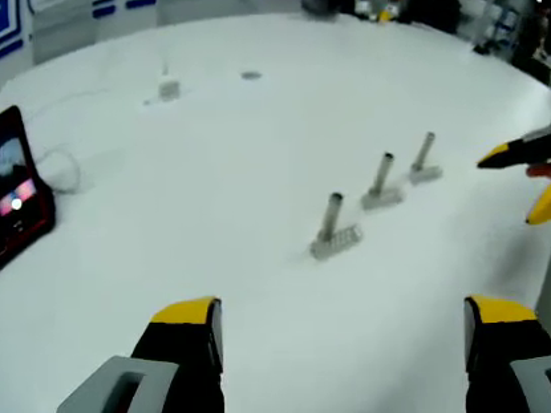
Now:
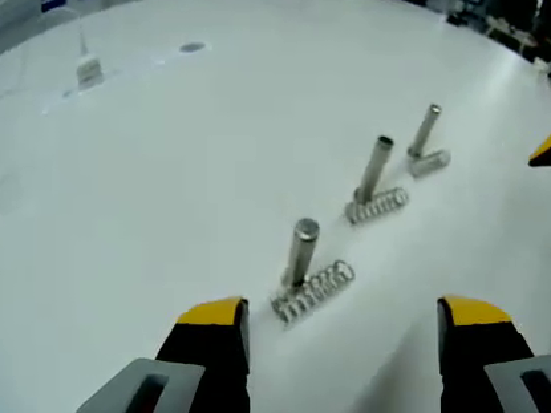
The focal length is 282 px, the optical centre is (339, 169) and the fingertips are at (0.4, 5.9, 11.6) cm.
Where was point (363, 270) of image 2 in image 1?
[369, 236]
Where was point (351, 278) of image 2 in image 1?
[361, 240]
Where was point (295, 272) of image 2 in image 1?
[326, 230]
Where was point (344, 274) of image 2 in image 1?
[357, 236]
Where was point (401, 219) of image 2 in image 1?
[401, 211]
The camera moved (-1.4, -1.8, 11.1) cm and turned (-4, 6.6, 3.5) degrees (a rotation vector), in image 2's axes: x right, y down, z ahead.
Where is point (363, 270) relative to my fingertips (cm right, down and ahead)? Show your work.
Same point in image 1: (369, 236)
Lens distortion: small
With the camera's turn undone = (369, 236) rotated by (4, -6.6, -3.5) degrees = (340, 214)
Parallax in y = 214 - 270 = -56 px
Pixels from centre = 214 - 169 = 45 px
Depth = (focal length * move down - pixels from centre * move ahead) / parallax = (282 * (-1.8) - 45 * 11.1) / (-56) = (-507.6 - 499.5) / (-56) = -1007.1 / (-56) = 18.0 cm
Right of the camera: about 1.6 cm
Down from the camera: about 6.7 cm
Offset = (right, down, depth) - fingertips = (1.6, 6.7, 18.0) - (0.4, 5.9, 11.6) = (1.2, 0.8, 6.4) cm
Between the fingers? no
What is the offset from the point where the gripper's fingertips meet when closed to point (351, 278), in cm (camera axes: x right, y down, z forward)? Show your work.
Same point in image 1: (361, 240)
Lens distortion: small
With the camera's turn undone = (361, 240) rotated by (4, -6.6, -3.5) degrees = (332, 219)
Parallax in y = 219 - 278 = -59 px
Pixels from centre = 219 - 169 = 50 px
Depth = (focal length * move down - pixels from centre * move ahead) / parallax = (282 * (-1.8) - 50 * 11.1) / (-59) = (-507.6 - 555) / (-59) = -1062.6 / (-59) = 18.0 cm
Right of the camera: about 0.8 cm
Down from the camera: about 7.3 cm
Offset = (right, down, depth) - fingertips = (0.8, 7.3, 18.0) - (0.4, 5.9, 11.6) = (0.4, 1.4, 6.4) cm
Between the fingers? no
